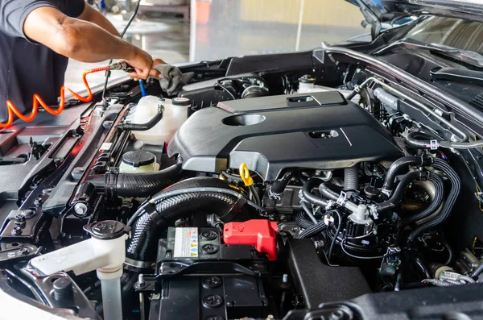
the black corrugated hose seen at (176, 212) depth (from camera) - 1.40 m
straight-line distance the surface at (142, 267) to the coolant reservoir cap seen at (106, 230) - 0.21 m
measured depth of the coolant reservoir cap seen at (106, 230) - 1.21 m
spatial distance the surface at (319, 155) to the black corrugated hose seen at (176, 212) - 0.32 m
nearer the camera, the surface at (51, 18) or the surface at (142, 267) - the surface at (142, 267)
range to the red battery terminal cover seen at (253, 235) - 1.33 m
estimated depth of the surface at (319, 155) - 1.39 m
